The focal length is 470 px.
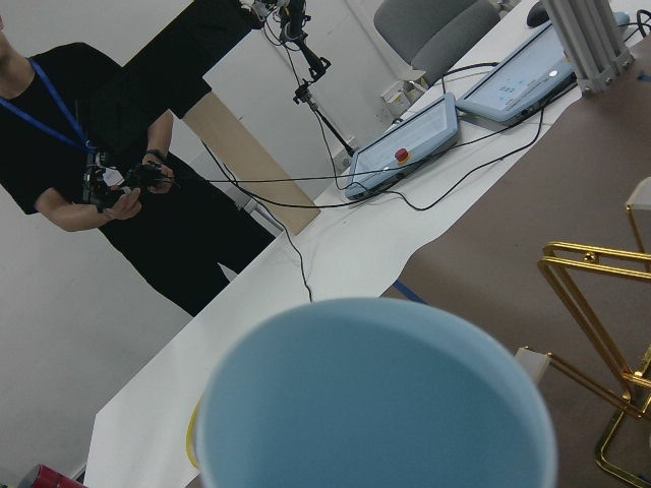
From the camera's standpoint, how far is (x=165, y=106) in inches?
40.28

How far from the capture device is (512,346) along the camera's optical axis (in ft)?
1.467

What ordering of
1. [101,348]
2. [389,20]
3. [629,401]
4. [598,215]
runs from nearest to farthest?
[629,401], [598,215], [389,20], [101,348]

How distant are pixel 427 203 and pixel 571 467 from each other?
0.617 m

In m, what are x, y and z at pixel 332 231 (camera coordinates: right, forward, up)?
(0.015, 1.095, 0.034)

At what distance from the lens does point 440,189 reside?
913mm

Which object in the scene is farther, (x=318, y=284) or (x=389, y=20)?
(x=389, y=20)

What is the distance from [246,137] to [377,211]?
0.355m

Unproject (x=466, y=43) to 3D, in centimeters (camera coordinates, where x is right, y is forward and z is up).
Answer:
(56.8, 190.3, 81.9)

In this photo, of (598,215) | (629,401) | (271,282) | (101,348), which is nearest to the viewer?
(629,401)

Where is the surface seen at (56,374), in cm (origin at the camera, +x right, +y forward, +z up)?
(-134.8, 235.9, -64.6)

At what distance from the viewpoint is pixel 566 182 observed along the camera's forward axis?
55.7cm

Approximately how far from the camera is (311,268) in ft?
3.406

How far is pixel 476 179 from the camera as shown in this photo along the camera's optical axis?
859mm

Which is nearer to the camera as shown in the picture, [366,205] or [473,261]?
[473,261]

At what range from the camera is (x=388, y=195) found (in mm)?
1038

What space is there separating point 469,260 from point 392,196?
1.542 ft

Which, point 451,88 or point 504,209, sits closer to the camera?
point 504,209

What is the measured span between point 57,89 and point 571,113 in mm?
1283

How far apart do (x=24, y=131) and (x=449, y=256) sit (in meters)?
1.208

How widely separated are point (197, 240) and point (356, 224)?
73.3 cm

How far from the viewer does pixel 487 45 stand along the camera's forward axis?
1.241 m

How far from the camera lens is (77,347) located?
236.0 centimetres
